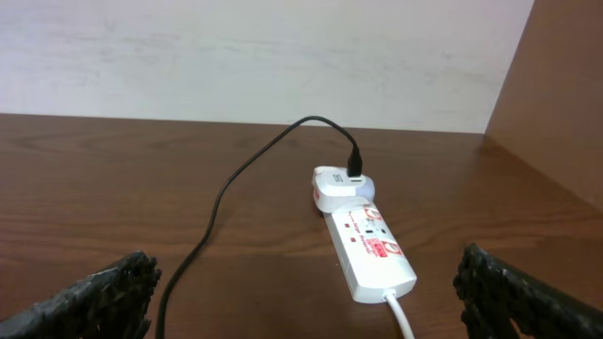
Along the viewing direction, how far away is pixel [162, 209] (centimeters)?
about 36.8 cm

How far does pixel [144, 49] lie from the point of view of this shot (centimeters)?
about 52.2 cm

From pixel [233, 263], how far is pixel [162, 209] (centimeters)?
about 12.4 cm

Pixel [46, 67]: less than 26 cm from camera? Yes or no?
no

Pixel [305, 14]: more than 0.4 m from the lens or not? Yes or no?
yes

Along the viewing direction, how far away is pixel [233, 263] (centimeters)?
about 30.8 cm

